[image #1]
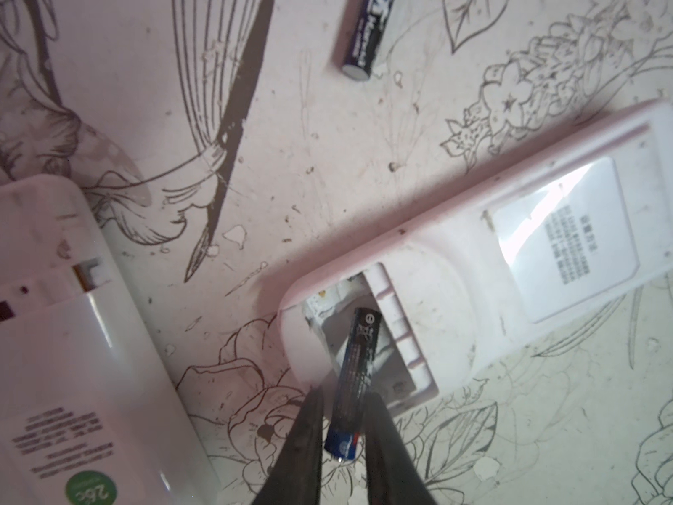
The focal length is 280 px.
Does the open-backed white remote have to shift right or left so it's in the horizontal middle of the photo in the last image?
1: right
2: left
2

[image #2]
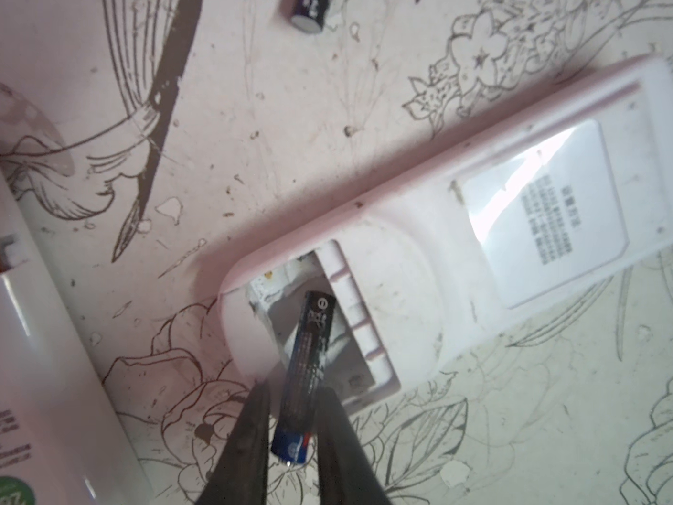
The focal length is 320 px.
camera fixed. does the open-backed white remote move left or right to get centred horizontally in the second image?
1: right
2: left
2

